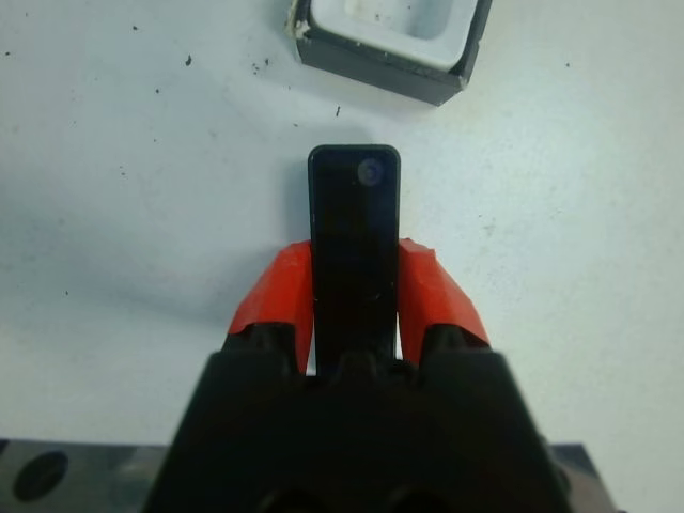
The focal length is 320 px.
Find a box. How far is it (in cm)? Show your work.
Location: (387, 44)
Edges: (297, 53), (477, 53)
Size in the image = 477 − 297 = 180 px
Real size ≈ 5.1 cm
Depth = focal length × real size / size in the image = 320 × 5.1 / 180 = 9.1 cm
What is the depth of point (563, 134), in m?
0.12
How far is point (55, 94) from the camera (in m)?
0.10
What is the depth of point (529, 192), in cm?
12.3
